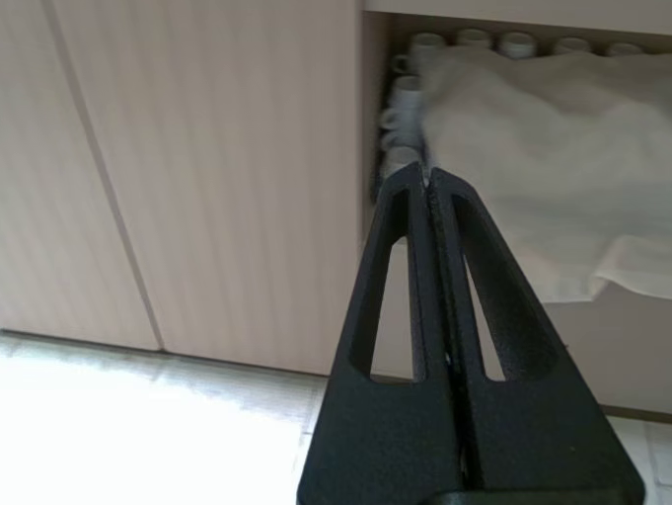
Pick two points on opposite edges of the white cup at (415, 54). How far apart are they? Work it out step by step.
True size ≈ 8.9 cm
Opposite edges: (399, 72), (436, 33)
Size in pixels = sqrt((436 - 399)^2 + (72 - 33)^2) = 54 px
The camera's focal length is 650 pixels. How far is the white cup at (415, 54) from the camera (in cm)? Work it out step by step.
Distance = focal length * true size / size in pixels = 650 * 8.9 / 54 = 107.1 cm
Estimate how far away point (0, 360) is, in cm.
131.9
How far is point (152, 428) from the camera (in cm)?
121.1
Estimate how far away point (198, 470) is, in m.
1.153
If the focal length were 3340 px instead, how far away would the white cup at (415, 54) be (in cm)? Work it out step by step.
Distance = focal length * true size / size in pixels = 3340 * 8.9 / 54 = 550.5 cm
